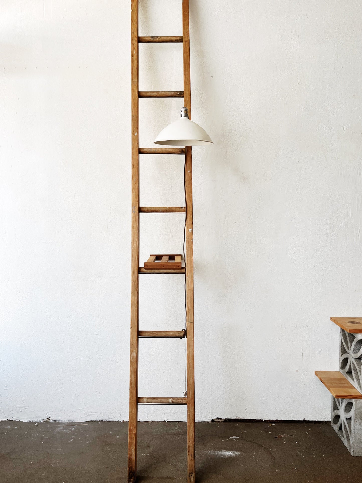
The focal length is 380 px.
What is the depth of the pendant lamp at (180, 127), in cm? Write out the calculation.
Opposite edges: (153, 142), (212, 142)
Actual span ≈ 30.4 cm
Apparent span = 212 - 153 = 59 px
Distance from the camera = focal length × actual span / apparent span = 380 × 30.4 / 59 = 195.8 cm
